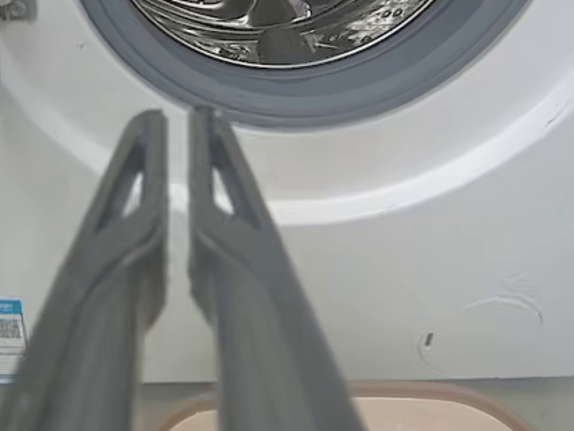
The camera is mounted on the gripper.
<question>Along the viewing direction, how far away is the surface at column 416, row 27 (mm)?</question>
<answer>517 mm</answer>
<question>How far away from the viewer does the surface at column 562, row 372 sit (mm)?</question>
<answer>731 mm</answer>
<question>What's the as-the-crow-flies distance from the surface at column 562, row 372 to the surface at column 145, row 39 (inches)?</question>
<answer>21.0 in</answer>
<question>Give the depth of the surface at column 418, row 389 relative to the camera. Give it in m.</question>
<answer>0.555 m</answer>
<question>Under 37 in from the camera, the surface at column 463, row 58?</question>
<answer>yes</answer>
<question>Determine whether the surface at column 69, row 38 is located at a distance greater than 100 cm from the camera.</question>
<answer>no</answer>
